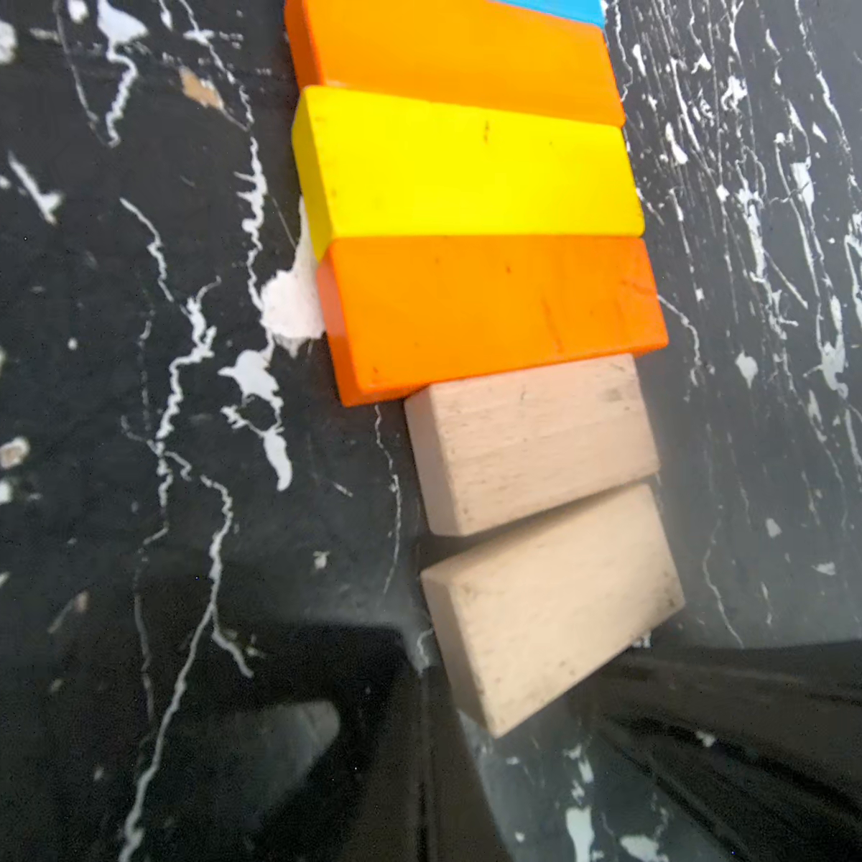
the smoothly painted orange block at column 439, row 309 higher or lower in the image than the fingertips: Higher
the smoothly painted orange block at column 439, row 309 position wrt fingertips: Right: 0.1 in, up: 2.5 in, forward: 1.3 in
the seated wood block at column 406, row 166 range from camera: 3.9 in
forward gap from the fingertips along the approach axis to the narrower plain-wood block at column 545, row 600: 0.3 in
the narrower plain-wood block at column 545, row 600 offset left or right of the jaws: Right: 1.0 in
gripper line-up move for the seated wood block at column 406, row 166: Left: 0.1 in, up: 3.4 in
